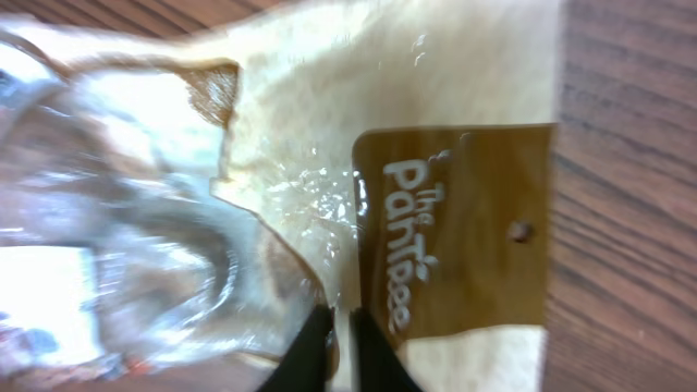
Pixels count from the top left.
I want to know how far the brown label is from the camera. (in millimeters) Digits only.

120

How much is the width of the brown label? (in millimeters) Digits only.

64

